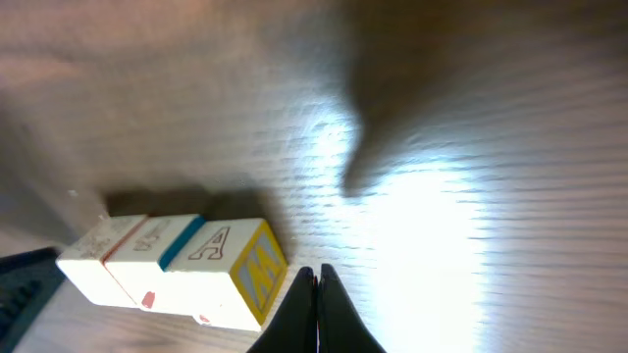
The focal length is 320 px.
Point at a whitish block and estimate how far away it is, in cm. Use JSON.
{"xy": [81, 260], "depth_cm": 12.7}
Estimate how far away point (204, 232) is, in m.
0.126
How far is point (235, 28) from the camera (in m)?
0.087
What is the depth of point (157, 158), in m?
0.125
